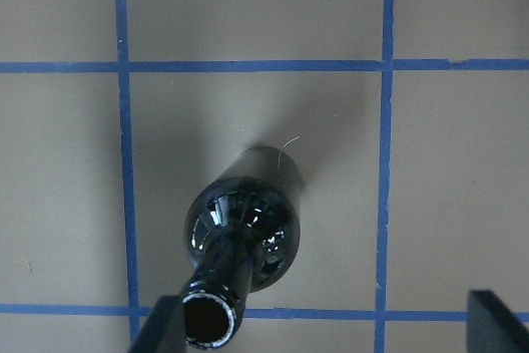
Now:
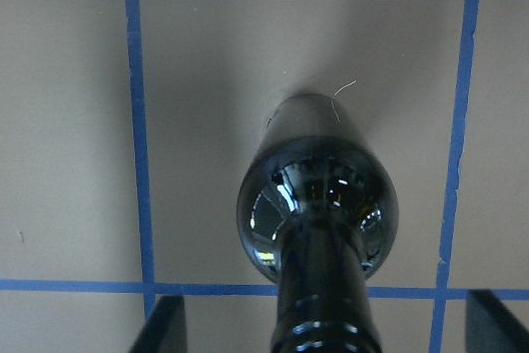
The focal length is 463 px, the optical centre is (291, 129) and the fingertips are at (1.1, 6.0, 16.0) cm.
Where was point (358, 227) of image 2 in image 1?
[261, 242]
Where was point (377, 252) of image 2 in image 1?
[278, 261]
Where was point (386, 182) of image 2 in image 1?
[291, 213]
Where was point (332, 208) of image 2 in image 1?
[245, 227]
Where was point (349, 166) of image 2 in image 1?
[264, 200]
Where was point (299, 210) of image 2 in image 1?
[221, 224]
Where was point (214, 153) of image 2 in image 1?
[188, 196]
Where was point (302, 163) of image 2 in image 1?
[230, 196]
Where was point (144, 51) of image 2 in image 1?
[132, 115]
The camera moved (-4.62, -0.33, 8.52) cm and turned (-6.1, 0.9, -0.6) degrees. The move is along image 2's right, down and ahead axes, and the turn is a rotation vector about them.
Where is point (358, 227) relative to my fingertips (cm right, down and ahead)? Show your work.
Match in image 1: (261, 242)
Lens distortion: small
With the camera's turn undone = (261, 242) rotated by (6.1, -0.9, 0.6) degrees = (253, 191)
Disparity in x = 253 - 358 = -105 px
Pixels from centre = 253 - 291 = -38 px
Depth = (focal length * move right - pixels from centre * move ahead) / disparity = (463 * (-4.62) - (-38) * 8.52) / (-105) = (-2139.06 - (-323.76)) / (-105) = -1815.3 / (-105) = 17.3 cm
Right of the camera = (x - centre x) * depth / focal length = (358 - 291) * 17.3 / 463 = 2.5 cm
Down from the camera = (y - centre y) * depth / focal length = (227 - 129) * 17.3 / 463 = 3.7 cm
From the fingertips = (right, down, depth) - fingertips = (2.5, 3.7, 17.3) - (1.1, 6.0, 16.0) = (1.4, -2.3, 1.3) cm
Would closing now pinch that exact spot? no
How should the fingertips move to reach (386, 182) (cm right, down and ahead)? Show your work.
Match in image 1: (291, 213)
Lens distortion: small
With the camera's turn undone = (291, 213) rotated by (6.1, -0.9, 0.6) degrees = (283, 163)
Disparity in x = 283 - 386 = -103 px
Pixels from centre = 283 - 291 = -8 px
Depth = (focal length * move right - pixels from centre * move ahead) / disparity = (463 * (-4.62) - (-8) * 8.52) / (-103) = (-2139.06 - (-68.16)) / (-103) = -2070.9 / (-103) = 20.1 cm
Right of the camera = (x - centre x) * depth / focal length = (386 - 291) * 20.1 / 463 = 4.1 cm
Down from the camera = (y - centre y) * depth / focal length = (182 - 129) * 20.1 / 463 = 2.3 cm
From the fingertips = (right, down, depth) - fingertips = (4.1, 2.3, 20.1) - (1.1, 6.0, 16.0) = (3.0, -3.7, 4.1) cm
Would closing now pinch that exact spot? no
